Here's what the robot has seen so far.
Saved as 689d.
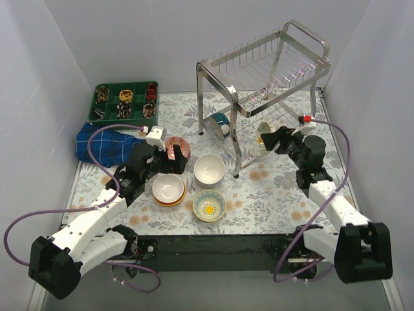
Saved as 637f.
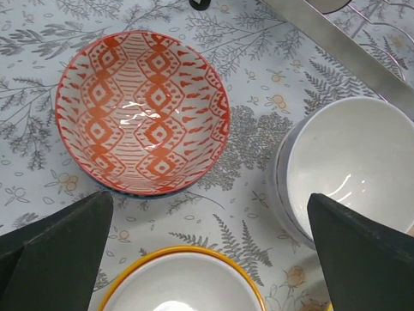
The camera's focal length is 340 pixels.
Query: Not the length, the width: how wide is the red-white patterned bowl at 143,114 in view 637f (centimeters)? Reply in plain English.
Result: My estimate is 11.7 cm.
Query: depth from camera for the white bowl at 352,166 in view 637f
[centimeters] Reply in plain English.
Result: About 29.8 cm.
